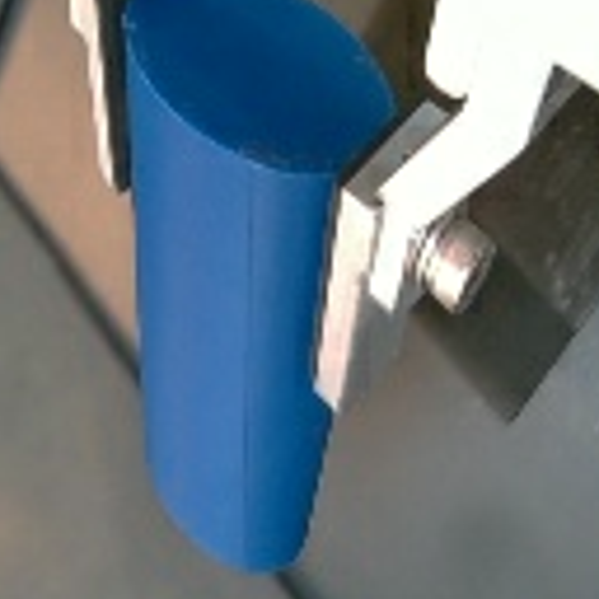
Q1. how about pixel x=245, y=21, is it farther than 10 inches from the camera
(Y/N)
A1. N

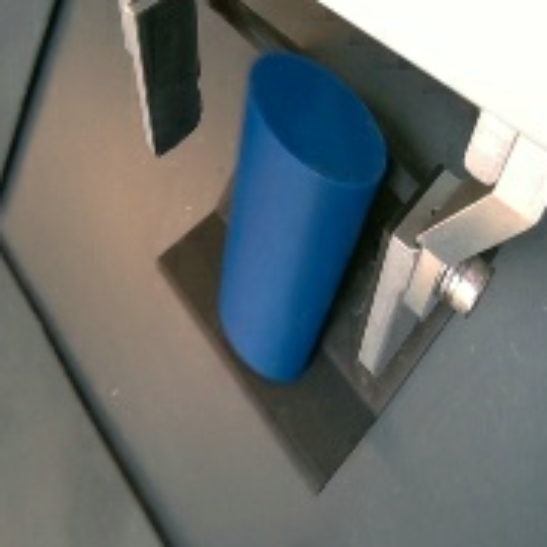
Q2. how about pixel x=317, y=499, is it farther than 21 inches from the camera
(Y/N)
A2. N

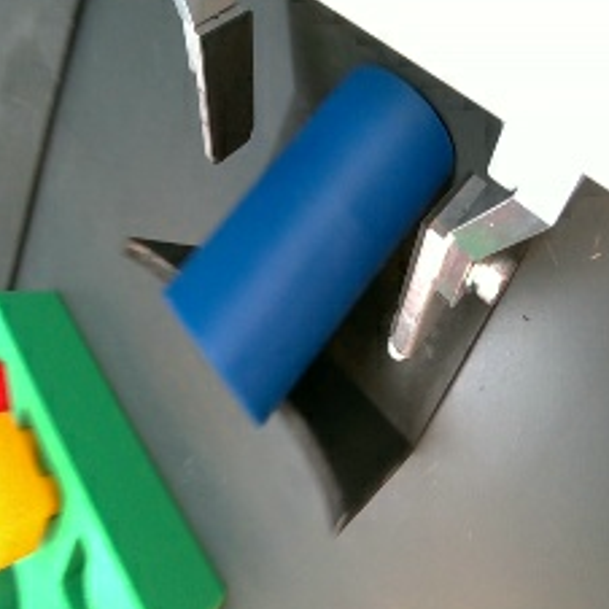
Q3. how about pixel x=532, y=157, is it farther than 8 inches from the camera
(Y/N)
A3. N

